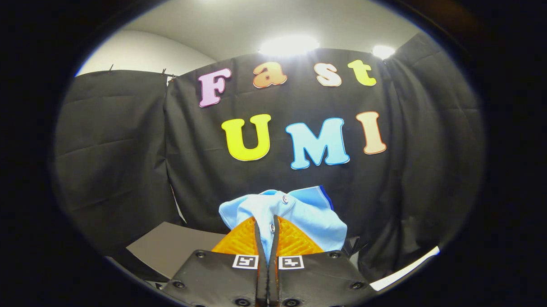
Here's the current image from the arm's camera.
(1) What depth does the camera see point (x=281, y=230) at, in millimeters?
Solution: The camera is 104 mm from point (x=281, y=230).
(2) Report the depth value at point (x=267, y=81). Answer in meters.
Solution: Roughly 0.852 m.
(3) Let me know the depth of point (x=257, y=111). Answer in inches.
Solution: 34.7 in from the camera.
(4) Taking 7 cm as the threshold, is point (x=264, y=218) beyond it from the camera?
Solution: yes
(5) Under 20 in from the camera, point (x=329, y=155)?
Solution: no
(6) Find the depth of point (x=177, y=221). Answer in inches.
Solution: The camera is 31.5 in from point (x=177, y=221).
